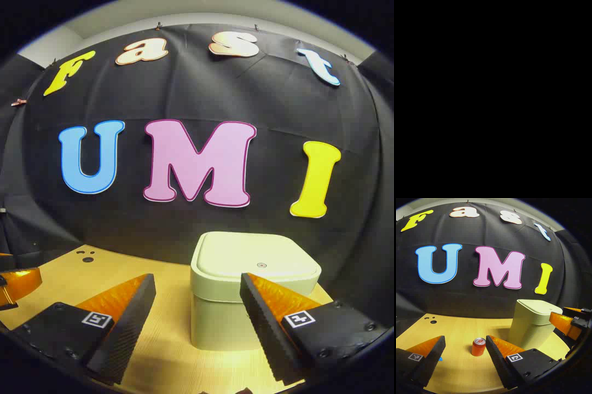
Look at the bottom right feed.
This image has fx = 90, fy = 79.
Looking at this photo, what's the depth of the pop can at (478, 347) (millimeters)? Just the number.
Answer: 299
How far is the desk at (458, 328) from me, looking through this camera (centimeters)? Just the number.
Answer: 51
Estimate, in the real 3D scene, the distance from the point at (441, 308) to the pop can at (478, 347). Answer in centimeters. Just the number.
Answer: 45
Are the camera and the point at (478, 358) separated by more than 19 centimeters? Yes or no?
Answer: Yes
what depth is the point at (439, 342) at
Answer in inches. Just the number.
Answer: 4
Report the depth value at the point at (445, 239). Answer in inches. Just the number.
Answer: 16
